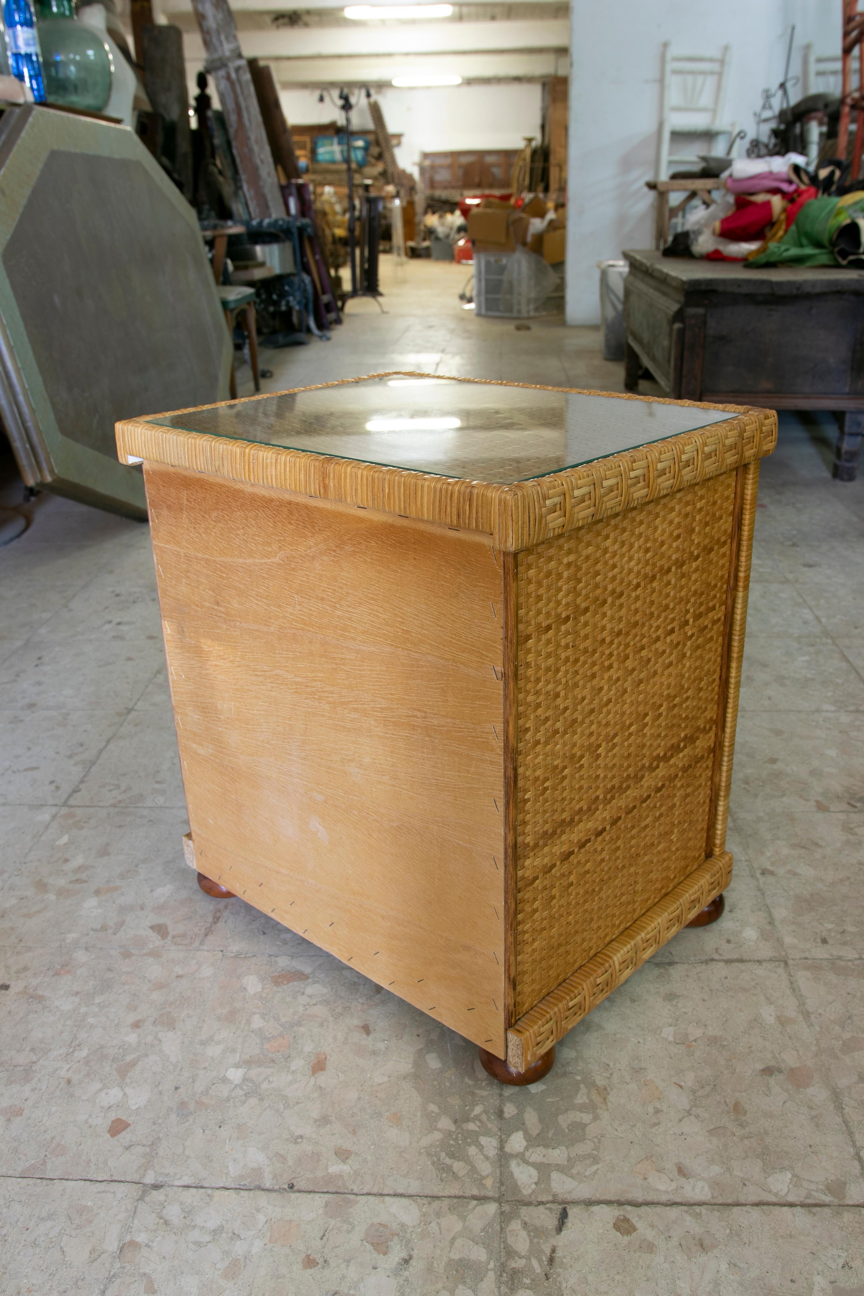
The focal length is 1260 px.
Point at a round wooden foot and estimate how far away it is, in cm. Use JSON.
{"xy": [516, 1076], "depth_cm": 98.7}
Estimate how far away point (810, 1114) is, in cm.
96.5
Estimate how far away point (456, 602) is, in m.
0.87
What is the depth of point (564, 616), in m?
0.89
